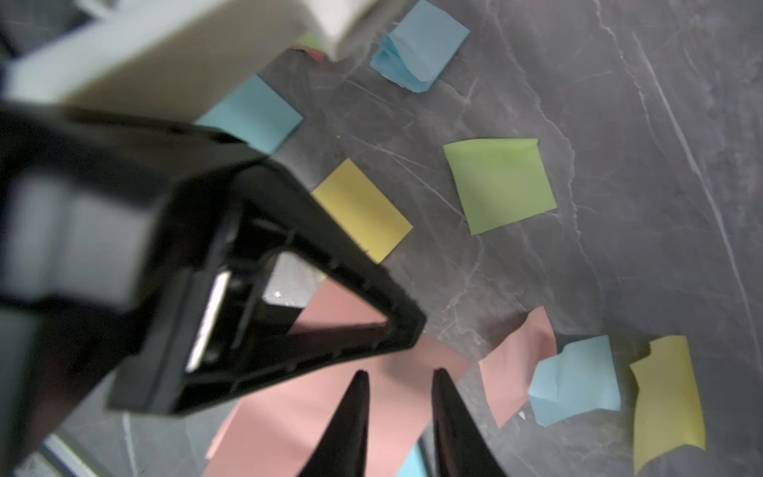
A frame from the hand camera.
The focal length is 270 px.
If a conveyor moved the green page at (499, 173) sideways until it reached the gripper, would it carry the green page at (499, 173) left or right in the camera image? left
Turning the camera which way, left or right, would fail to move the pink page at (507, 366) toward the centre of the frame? left
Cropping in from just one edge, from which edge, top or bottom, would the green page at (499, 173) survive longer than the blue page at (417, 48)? top
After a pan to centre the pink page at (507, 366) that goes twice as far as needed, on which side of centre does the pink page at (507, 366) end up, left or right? left
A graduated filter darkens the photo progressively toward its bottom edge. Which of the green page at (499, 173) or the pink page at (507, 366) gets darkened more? the pink page
